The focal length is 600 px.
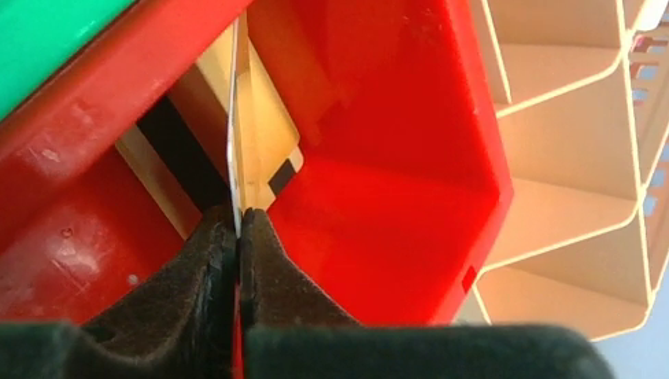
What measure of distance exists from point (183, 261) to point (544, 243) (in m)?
0.199

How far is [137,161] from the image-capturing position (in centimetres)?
15.9

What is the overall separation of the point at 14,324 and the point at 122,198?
13.4cm

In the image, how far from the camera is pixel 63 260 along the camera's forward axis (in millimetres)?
151

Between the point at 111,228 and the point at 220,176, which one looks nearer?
the point at 111,228

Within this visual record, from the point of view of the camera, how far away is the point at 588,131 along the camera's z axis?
24.7cm

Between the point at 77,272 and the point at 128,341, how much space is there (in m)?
0.097

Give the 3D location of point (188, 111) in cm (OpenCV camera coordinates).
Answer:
(-4.2, -2.2, 16.7)

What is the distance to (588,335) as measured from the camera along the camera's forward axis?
32.0 centimetres

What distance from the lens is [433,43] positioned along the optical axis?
5.59 inches

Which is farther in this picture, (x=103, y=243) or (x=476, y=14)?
(x=476, y=14)

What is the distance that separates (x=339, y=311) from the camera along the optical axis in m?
0.083

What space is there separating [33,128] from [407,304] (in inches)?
4.59

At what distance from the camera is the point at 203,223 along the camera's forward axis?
128 mm

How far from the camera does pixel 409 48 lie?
0.147 meters

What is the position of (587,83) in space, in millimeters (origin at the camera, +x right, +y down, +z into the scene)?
(92, -39, 227)

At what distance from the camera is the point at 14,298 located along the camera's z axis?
0.143 metres

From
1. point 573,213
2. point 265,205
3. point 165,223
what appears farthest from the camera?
point 573,213

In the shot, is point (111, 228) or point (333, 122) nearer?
point (111, 228)

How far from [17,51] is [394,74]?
0.355ft

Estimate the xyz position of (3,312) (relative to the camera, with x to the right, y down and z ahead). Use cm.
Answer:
(-8.3, 3.1, 14.1)

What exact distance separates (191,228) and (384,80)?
0.239 ft

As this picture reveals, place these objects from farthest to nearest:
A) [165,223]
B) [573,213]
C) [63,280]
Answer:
[573,213], [165,223], [63,280]
